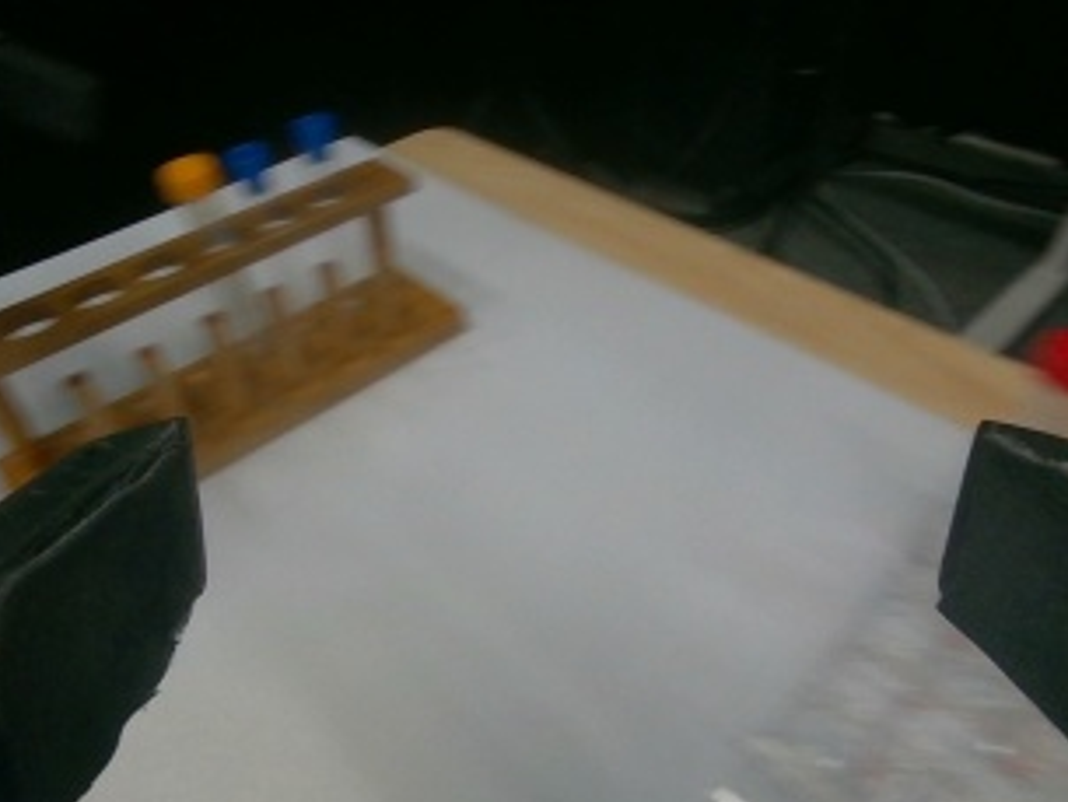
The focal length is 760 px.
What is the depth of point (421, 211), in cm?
54.6
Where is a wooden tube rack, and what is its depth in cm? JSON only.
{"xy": [274, 372], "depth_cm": 39.6}
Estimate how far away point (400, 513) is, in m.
0.344
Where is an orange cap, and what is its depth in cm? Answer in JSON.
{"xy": [190, 176], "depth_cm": 32.7}
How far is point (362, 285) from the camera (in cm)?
43.7
